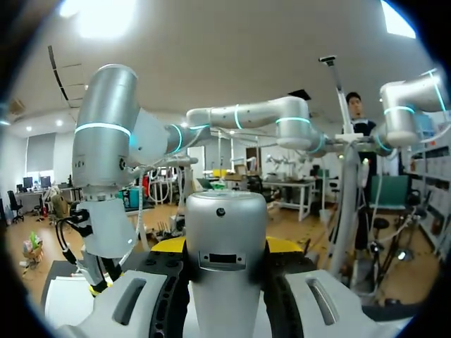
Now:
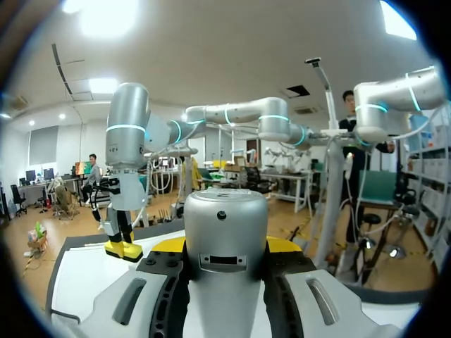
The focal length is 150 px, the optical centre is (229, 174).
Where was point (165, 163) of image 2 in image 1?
[163, 172]
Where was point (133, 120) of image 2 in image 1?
[112, 117]
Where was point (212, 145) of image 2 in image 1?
[211, 154]
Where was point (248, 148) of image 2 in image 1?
[248, 157]
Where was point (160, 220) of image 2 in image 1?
[159, 233]
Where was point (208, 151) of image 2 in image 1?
[208, 160]
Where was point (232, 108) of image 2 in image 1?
[244, 109]
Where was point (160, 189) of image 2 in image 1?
[159, 201]
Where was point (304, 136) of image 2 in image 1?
[322, 142]
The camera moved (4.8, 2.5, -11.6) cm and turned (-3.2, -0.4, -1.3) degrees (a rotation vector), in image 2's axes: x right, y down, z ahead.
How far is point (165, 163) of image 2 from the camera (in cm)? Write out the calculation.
Match in image 1: (163, 172)
Lens distortion: too large to triangulate
Depth by eye ≈ 463.3 cm
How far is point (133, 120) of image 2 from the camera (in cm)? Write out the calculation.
Match in image 1: (112, 117)
Lens distortion: too large to triangulate
Depth by eye ≈ 24.7 cm
